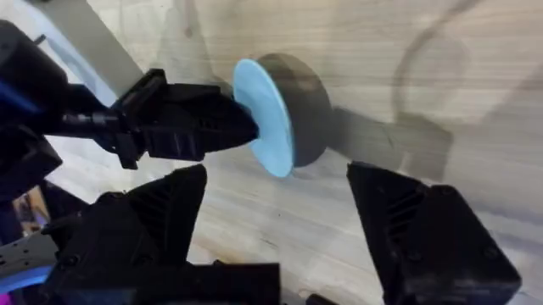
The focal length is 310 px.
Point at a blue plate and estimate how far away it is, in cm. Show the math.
Location: (257, 94)
Endpoints: (246, 60), (284, 177)
Apparent size = sqrt((284 - 246)^2 + (177 - 60)^2) = 123 px
Physical size: about 11.0 cm
Depth = focal length * physical size / apparent size = 310 * 11.0 / 123 = 27.7 cm
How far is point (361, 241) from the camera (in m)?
0.300
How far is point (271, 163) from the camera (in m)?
0.312
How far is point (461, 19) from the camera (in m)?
0.199
